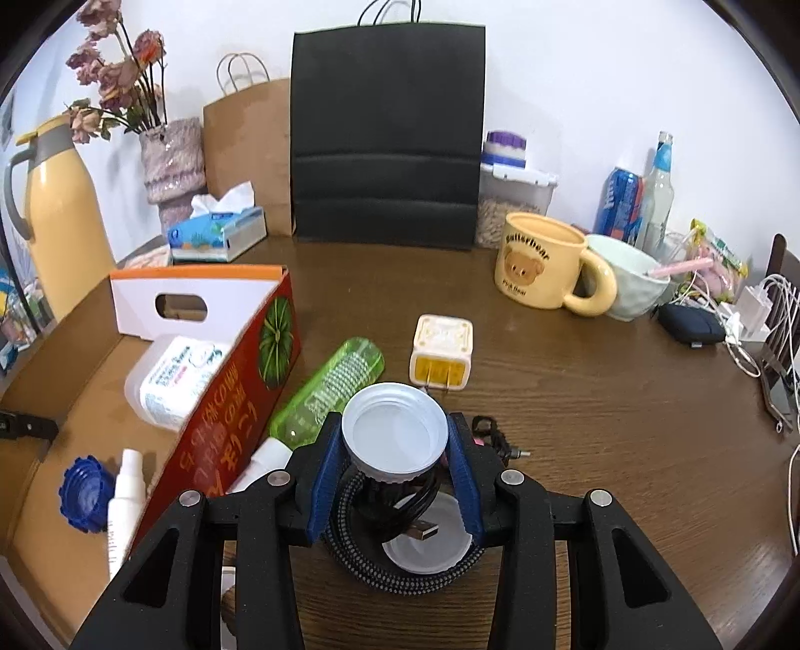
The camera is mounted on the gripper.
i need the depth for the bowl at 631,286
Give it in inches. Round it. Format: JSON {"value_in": 10}
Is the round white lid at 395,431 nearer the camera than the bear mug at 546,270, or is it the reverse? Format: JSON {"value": "round white lid"}
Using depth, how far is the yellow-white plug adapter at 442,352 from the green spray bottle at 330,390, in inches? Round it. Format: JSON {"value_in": 3}
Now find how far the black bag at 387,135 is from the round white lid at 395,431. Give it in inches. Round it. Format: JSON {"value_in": 14}
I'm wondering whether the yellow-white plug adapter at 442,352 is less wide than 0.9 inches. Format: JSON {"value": false}
